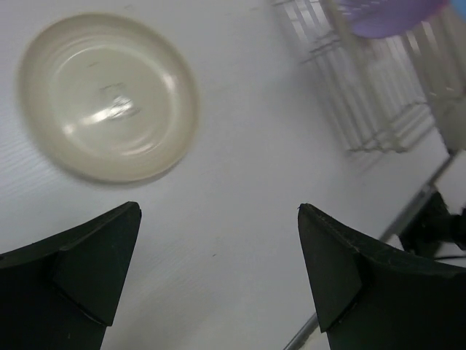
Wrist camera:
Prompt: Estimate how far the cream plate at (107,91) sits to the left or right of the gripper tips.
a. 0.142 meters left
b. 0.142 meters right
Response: a.

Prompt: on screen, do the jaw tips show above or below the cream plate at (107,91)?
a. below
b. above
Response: a.

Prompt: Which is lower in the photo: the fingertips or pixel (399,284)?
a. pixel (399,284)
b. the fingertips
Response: a.

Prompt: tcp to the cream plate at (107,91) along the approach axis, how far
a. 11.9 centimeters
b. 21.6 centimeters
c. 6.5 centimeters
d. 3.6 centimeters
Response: b.

